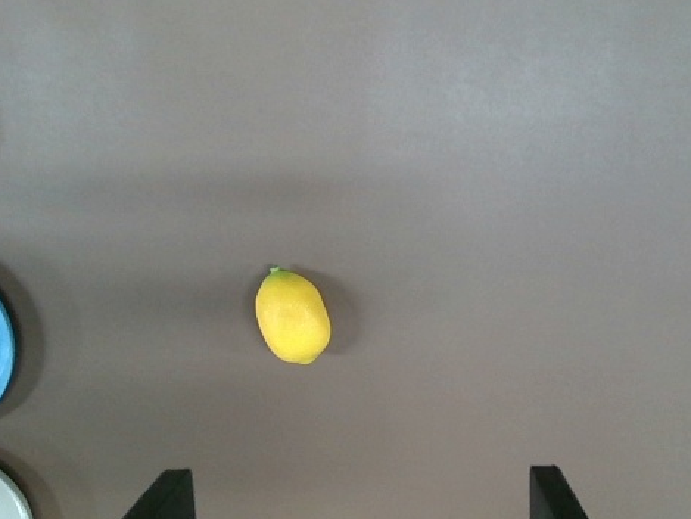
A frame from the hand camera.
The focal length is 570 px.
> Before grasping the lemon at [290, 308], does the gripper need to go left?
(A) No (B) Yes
(B)
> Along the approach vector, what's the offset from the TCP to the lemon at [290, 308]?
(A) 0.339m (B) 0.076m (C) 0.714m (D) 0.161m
(A)
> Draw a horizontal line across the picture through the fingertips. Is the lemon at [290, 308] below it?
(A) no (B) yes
(A)
